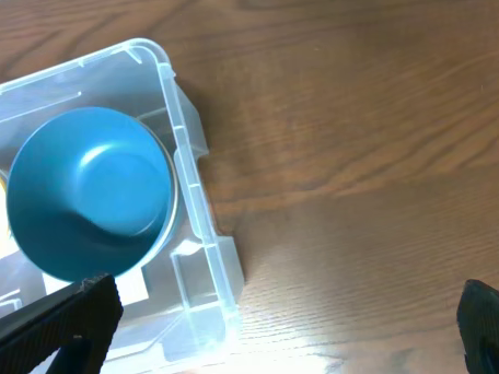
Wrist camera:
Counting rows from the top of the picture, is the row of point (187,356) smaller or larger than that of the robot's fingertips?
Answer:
Larger
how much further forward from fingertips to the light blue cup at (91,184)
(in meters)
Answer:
About 0.281 m
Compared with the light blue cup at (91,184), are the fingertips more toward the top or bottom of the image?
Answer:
Bottom
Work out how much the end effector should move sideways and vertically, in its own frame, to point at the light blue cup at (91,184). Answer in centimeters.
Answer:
Left by 21.6 cm and down by 10.1 cm
